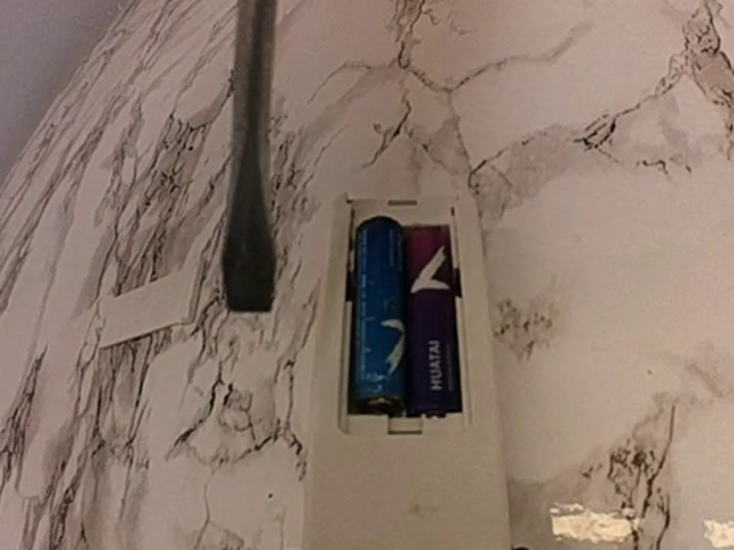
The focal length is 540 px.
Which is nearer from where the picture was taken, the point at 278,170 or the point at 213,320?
the point at 213,320

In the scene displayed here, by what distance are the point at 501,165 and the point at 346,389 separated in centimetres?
8.2

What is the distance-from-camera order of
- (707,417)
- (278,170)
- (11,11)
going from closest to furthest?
(707,417)
(278,170)
(11,11)

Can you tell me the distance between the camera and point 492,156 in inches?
5.94

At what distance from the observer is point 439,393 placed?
0.315 ft

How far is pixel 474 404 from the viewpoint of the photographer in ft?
0.31

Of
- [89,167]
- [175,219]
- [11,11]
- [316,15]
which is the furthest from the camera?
[11,11]

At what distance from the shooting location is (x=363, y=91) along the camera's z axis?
20.1cm

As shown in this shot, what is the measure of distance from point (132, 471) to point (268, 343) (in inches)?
2.72

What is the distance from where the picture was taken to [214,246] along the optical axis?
7.82 inches

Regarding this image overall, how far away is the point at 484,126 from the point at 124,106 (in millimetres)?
301

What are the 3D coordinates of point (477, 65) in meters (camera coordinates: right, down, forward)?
(0.038, -0.073, 0.175)

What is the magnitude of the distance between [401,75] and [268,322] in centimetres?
10.5

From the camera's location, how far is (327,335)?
0.346 feet

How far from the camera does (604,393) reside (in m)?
0.10

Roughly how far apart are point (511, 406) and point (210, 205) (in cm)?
15.3

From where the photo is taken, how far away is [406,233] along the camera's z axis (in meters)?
0.12

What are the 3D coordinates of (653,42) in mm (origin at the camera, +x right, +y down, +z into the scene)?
(89, -75, 142)

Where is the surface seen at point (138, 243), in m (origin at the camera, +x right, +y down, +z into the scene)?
(-0.106, -0.015, 0.235)

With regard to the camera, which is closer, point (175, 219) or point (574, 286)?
point (574, 286)

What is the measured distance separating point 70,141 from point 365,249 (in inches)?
15.43

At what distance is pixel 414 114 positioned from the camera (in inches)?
7.00

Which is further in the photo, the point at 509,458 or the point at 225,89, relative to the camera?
the point at 225,89
